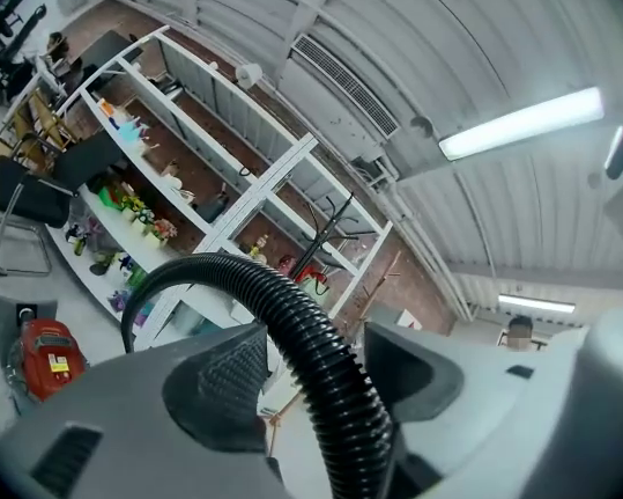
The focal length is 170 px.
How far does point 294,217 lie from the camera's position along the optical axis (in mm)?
1175

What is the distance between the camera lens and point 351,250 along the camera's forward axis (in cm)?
169.1

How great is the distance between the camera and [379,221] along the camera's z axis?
2339 millimetres

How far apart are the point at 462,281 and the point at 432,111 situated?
127.10 inches

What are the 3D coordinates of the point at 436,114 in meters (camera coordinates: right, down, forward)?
(1.145, -1.224, 1.115)

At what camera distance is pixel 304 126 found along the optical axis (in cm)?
183.2

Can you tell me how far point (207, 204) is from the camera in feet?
3.297

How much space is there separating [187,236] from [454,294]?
13.767ft

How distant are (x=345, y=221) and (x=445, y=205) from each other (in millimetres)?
1458

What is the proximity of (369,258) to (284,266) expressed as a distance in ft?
2.297

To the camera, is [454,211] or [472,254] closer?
[454,211]

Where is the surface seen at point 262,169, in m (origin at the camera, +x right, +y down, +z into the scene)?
(-0.514, -0.832, 1.686)

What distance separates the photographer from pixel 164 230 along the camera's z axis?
43.04 inches

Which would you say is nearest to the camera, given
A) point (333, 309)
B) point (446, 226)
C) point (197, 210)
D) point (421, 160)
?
point (197, 210)

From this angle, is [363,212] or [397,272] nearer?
[363,212]

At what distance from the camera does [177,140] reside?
133.2 cm

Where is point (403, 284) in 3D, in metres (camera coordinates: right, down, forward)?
(1.449, 0.563, 2.545)

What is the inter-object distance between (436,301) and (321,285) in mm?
2994

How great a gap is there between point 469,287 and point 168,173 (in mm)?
4911

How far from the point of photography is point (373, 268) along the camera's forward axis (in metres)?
2.303

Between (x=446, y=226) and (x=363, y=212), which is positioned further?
(x=446, y=226)

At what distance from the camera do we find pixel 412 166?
1.781 m

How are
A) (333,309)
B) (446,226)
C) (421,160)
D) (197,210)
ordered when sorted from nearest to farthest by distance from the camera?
(197,210) → (333,309) → (421,160) → (446,226)
